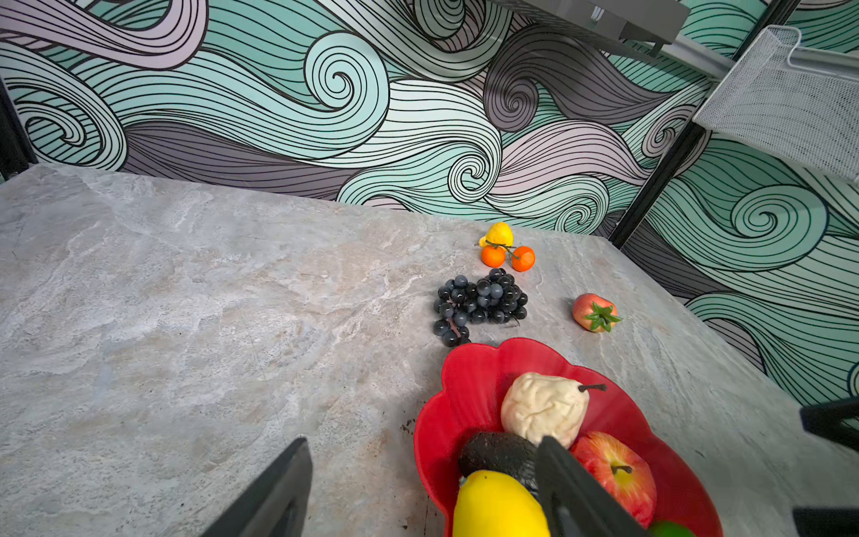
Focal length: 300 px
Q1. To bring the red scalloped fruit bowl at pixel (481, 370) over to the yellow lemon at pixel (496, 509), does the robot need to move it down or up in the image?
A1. Down.

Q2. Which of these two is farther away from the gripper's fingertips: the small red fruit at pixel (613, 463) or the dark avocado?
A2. The small red fruit.

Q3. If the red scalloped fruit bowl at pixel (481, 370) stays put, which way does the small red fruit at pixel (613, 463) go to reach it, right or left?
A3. Left.

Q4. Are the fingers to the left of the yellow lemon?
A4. Yes.

